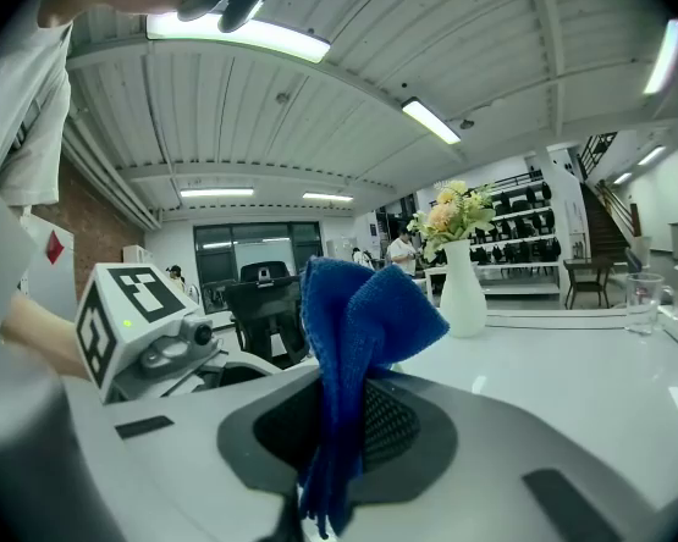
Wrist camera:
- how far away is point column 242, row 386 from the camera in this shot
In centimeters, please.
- 6.5 centimeters.
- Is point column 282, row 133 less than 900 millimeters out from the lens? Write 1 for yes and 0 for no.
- 0
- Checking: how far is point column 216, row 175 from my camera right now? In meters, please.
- 2.323 meters.
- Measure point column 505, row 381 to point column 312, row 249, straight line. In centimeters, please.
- 463.3 centimeters.
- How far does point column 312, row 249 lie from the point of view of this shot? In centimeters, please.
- 466.0 centimeters.
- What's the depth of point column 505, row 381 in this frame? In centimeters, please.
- 17.2 centimeters.
